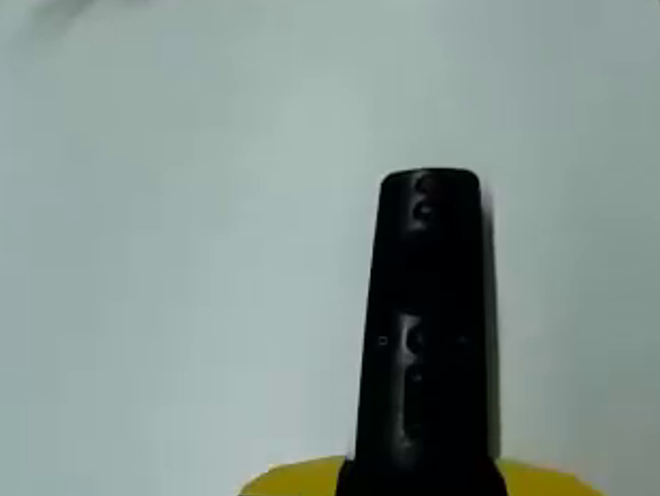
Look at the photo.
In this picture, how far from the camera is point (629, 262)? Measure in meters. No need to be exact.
about 0.14 meters
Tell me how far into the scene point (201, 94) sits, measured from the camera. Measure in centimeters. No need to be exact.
about 25 centimeters
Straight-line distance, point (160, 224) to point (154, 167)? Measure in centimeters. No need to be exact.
about 4 centimeters
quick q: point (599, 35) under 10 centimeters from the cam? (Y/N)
N
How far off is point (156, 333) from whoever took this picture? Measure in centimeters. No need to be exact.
about 17 centimeters
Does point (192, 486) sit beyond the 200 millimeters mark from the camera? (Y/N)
N
